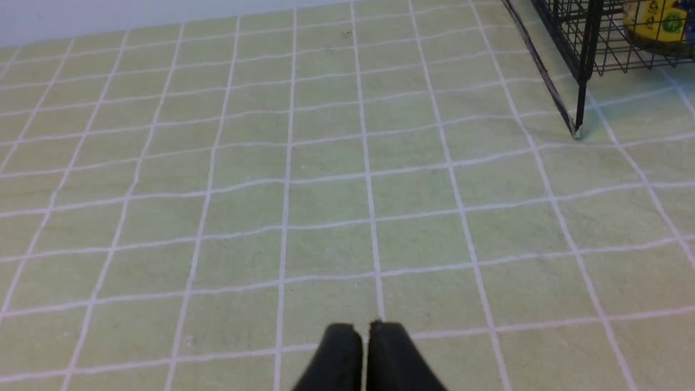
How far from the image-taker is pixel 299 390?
8.9 centimetres

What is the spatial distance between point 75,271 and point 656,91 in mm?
354

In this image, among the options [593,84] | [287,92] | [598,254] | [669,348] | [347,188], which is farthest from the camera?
[287,92]

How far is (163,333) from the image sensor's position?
300mm

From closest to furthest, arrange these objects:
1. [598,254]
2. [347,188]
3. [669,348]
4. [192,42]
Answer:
1. [669,348]
2. [598,254]
3. [347,188]
4. [192,42]

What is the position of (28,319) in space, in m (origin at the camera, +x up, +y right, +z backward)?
(-0.061, -0.158, -0.317)

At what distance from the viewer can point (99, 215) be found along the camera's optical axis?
37.4 centimetres

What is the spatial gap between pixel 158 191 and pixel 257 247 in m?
0.085

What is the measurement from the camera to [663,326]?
27.2 centimetres

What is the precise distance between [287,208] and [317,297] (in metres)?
0.069

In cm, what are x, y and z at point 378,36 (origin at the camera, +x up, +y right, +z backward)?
(12.3, 2.4, -49.9)

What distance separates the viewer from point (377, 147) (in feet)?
1.284

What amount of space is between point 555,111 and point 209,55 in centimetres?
27.0

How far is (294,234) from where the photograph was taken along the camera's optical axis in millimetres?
342

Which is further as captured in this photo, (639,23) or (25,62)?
(25,62)

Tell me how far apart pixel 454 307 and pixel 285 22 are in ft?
1.079

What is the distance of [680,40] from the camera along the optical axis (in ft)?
1.251

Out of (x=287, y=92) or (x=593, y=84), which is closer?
(x=593, y=84)

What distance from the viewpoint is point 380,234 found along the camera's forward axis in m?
0.334

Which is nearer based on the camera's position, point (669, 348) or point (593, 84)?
point (669, 348)

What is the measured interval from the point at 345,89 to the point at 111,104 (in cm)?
17.3

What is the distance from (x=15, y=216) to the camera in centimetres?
38.2

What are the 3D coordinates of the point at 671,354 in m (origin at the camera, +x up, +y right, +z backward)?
(-0.065, 0.132, -0.262)
